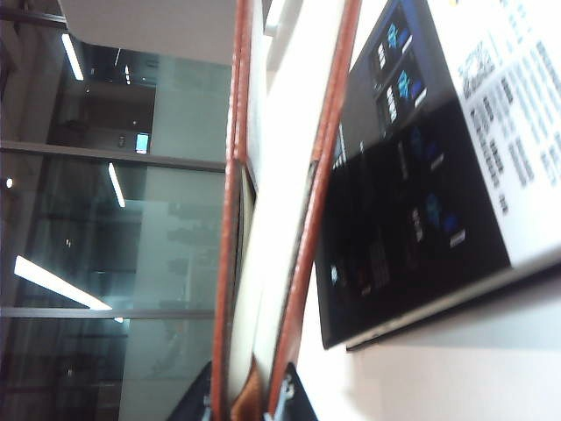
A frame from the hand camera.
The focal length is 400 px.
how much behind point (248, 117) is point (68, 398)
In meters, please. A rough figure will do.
2.5 meters
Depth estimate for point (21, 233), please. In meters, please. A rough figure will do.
2.9 meters
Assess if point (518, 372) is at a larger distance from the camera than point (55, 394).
no
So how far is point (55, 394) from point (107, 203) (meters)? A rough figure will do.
1.3 meters
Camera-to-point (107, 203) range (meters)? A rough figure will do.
3.0 meters
